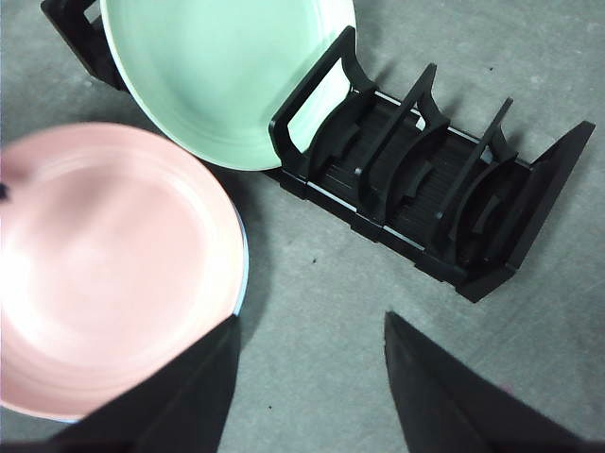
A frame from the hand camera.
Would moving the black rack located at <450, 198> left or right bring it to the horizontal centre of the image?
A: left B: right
A
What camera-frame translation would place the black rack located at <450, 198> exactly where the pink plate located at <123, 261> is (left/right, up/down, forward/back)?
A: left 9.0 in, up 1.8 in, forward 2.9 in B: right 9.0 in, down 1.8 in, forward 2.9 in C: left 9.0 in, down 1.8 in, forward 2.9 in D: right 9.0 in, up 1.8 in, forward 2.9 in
C
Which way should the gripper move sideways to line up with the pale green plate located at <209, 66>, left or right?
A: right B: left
B
